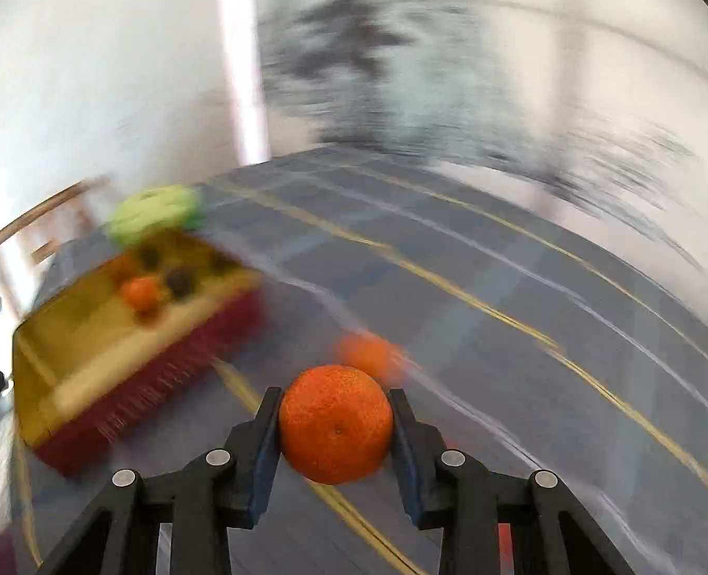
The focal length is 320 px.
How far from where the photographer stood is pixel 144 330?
24.3 centimetres

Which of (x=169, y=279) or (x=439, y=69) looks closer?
(x=169, y=279)

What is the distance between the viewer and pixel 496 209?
1.644ft

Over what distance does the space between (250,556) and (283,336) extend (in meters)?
0.166

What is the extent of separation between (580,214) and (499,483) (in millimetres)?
676

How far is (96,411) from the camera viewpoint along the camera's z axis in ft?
0.495

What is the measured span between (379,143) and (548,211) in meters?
0.461

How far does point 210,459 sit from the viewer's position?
0.220ft

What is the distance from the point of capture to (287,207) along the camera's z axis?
44.6 cm

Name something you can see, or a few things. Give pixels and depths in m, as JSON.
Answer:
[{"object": "blue-grey checked cloth", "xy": [515, 325], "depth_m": 0.275}]

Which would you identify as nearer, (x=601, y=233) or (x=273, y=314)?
(x=273, y=314)

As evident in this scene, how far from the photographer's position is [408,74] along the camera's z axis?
637 millimetres

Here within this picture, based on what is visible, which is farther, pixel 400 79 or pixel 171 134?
pixel 171 134

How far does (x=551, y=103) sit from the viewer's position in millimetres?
476

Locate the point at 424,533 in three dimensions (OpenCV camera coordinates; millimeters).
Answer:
(42, 134, 135)

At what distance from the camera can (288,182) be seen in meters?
0.530

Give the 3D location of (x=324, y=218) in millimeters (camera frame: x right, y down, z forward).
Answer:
(-38, -92, 418)

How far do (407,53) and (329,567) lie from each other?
0.865 m
